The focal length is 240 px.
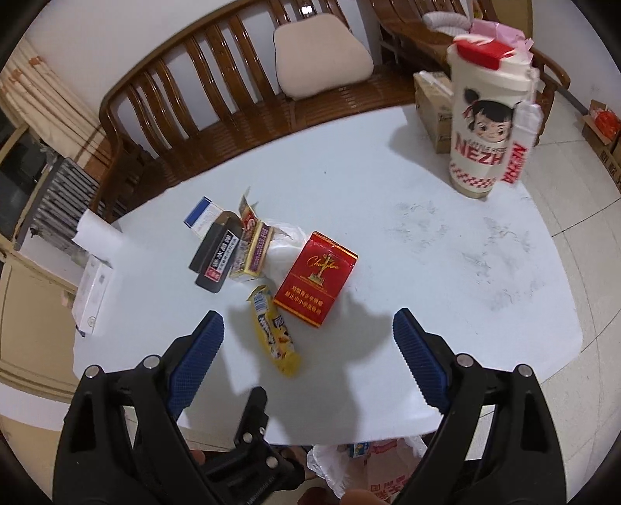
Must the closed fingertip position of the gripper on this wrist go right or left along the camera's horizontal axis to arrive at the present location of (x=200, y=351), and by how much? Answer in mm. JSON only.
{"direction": "left", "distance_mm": 46}

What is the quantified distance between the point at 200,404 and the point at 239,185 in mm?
356

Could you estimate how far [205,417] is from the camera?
0.235 m

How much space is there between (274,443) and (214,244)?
0.835 feet

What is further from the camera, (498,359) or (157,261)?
(157,261)

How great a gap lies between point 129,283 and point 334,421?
46.3cm

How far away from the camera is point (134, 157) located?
3.548ft

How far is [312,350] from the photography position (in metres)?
0.240

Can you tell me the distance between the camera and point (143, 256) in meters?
0.411

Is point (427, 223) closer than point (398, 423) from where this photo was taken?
No

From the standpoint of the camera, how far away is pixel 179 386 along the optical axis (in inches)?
2.55

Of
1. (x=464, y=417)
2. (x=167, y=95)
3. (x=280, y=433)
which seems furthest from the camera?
(x=167, y=95)

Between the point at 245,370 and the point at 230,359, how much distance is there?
0.025m

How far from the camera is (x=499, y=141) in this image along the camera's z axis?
0.518 feet

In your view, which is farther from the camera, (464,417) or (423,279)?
(423,279)

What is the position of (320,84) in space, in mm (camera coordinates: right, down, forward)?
(42, -692, 830)

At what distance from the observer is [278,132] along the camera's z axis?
828 millimetres

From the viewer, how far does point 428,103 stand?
257 mm

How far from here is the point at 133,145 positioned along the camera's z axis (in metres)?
1.068

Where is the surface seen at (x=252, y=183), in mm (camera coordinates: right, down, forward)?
(-100, -112, 388)

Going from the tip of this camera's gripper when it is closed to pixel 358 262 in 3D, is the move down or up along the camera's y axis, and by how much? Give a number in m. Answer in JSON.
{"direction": "up", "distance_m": 0.022}

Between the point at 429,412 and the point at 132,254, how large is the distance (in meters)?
0.601

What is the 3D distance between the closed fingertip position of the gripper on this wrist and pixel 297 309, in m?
0.105

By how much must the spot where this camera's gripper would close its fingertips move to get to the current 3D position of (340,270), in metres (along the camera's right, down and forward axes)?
(0.030, -0.015, 0.116)

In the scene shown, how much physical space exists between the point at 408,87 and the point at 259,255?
0.947 meters

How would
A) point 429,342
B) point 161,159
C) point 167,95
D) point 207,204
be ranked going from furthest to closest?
point 161,159 → point 167,95 → point 207,204 → point 429,342

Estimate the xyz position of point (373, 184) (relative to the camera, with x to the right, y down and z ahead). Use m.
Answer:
(0.085, -0.089, 0.309)
